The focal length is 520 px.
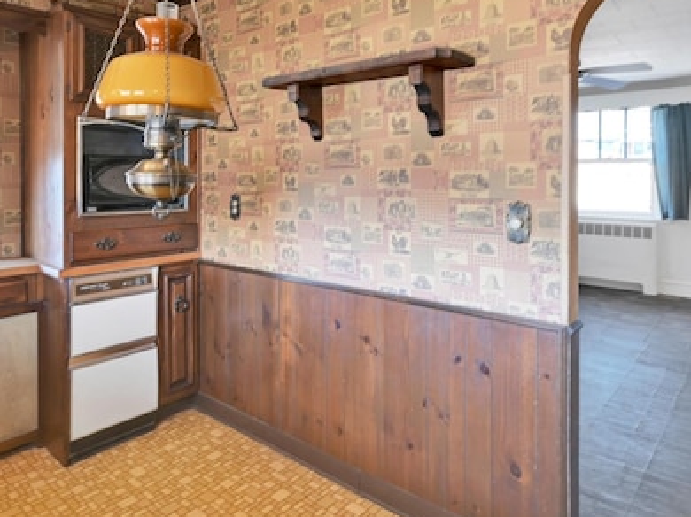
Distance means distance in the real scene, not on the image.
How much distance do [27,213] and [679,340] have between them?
16.2ft

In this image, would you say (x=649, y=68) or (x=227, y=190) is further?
(x=649, y=68)

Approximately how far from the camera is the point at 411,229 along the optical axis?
84.5 inches

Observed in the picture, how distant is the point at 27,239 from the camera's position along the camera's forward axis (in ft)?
8.79

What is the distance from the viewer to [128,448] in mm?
2690

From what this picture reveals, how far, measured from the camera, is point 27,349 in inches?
100

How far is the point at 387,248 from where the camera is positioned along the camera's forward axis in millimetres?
2240

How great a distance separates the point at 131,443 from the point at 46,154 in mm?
1533

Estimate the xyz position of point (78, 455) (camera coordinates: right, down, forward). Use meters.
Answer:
(-1.30, 0.94, 2.56)

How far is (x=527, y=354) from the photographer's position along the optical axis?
1.90 meters

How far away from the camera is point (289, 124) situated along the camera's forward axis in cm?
252

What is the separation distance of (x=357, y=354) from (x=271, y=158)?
107 cm

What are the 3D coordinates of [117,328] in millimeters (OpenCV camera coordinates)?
(-1163, 344, 2623)

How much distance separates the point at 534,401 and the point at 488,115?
39.9 inches

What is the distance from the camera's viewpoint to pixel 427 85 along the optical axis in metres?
1.86

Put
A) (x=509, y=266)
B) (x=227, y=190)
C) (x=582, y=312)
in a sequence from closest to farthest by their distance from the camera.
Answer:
(x=509, y=266) → (x=227, y=190) → (x=582, y=312)

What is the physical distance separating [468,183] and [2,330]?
226 centimetres

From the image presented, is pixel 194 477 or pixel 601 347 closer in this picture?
pixel 194 477

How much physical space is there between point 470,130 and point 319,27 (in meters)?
0.94

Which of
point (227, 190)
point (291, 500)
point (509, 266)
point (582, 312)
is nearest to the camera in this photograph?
point (509, 266)

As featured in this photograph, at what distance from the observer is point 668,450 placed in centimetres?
286

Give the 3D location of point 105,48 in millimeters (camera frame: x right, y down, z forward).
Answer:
(-1195, -1046, 2401)
